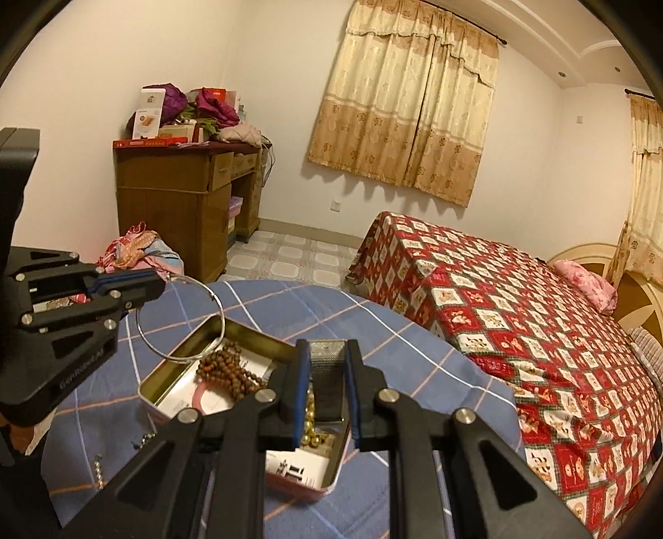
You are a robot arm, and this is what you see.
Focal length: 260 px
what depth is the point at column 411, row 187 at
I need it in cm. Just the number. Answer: 202.2
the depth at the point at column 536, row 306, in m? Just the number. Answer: 0.693
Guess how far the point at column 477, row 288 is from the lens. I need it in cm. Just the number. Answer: 65.3
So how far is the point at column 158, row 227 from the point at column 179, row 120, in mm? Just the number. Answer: 592
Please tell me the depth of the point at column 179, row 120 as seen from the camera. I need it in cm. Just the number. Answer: 98.8
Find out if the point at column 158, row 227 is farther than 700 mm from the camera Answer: Yep
